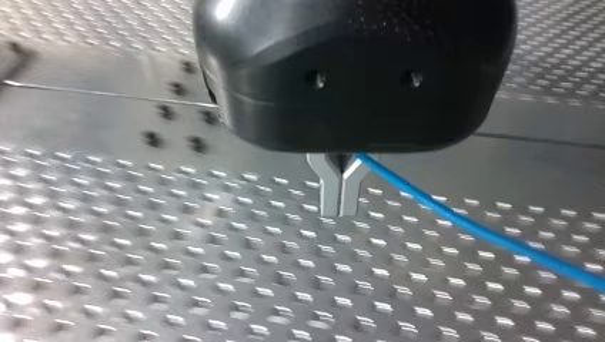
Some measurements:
### From where the camera stands, is the spot at pixel (119, 175) or the spot at pixel (56, 309) closer?
The spot at pixel (56, 309)

### Which is at a greater distance from the camera, the spot at pixel (551, 197) or the spot at pixel (103, 302)?
The spot at pixel (551, 197)

### Find the depth of the spot at pixel (72, 32). A rough figure will do.
39 centimetres

### Between the spot at pixel (430, 181) and the spot at pixel (487, 315), what's closest to the camera?
The spot at pixel (487, 315)

### Checking: how far is the spot at pixel (56, 309) from the spot at pixel (103, 302)? A rough figure will do.
2 centimetres

### I want to know how far the spot at pixel (119, 175) is from the spot at pixel (487, 315). A rough figure will do.
23 centimetres

### If you stretched a string from the spot at pixel (430, 181) straight to the spot at pixel (72, 32), how long would it be? A rough figure will do.
33 centimetres

